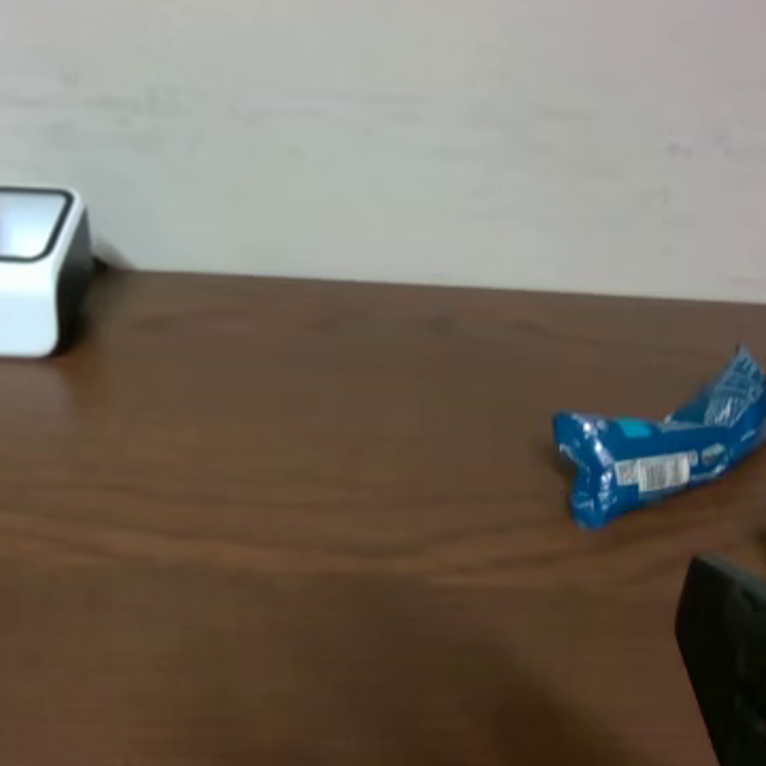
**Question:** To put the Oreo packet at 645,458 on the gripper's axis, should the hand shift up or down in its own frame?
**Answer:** down

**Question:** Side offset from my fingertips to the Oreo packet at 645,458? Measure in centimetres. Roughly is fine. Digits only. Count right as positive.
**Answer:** 17

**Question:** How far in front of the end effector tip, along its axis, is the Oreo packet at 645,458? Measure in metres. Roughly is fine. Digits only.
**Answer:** 0.24

